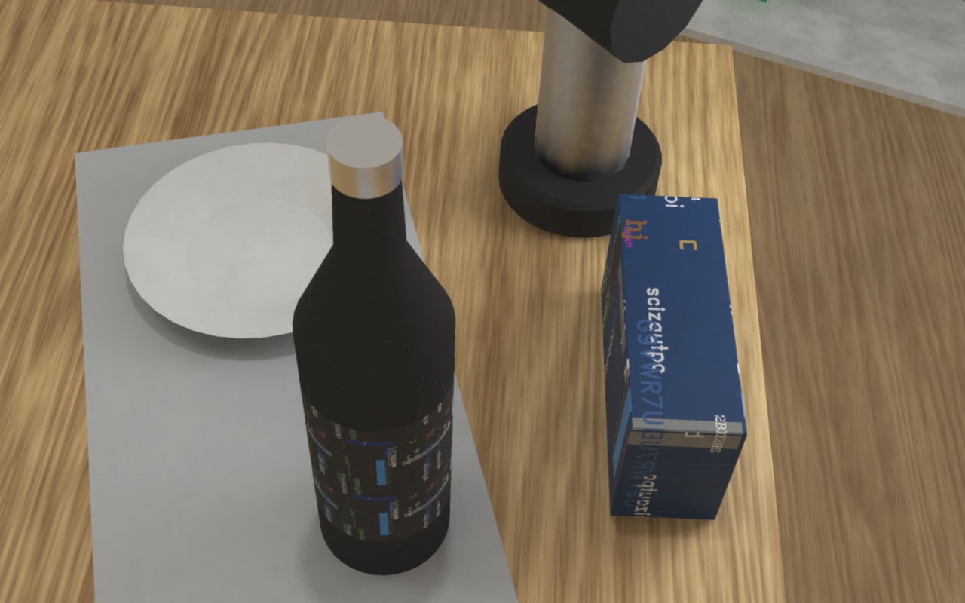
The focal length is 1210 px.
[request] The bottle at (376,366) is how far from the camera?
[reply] 21.1in
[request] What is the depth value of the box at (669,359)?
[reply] 26.4in
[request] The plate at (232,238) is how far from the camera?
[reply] 32.9in
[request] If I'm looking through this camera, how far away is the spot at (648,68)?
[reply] 38.2in
